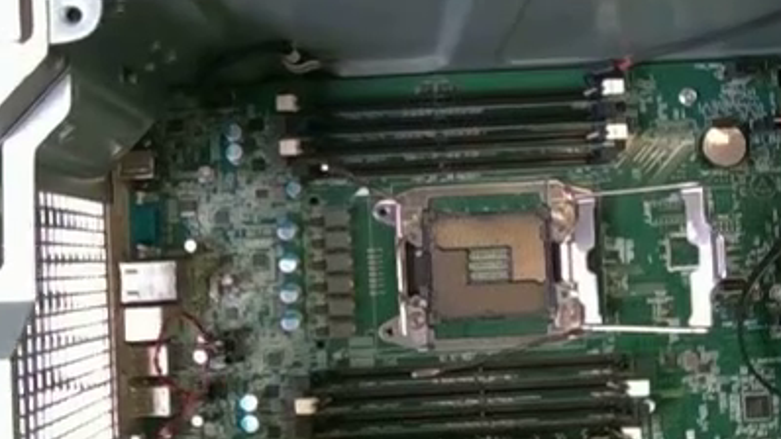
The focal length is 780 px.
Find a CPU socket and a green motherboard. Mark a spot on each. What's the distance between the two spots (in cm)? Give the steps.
CPU socket: pixel (493, 255), depth ≈ 35.6 cm
Green motherboard: pixel (462, 283), depth ≈ 35.5 cm
Offset in the image plane ≈ 1.9 cm
Depth offset = 35.6 - 35.5 = 0.1 cm
Straight-line distance = √(offset in the image plane² + depth offset²) = √(1.9² + 0.1²) = 1.9 cm
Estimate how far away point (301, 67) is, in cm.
34.0
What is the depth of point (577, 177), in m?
0.359
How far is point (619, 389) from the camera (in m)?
0.345
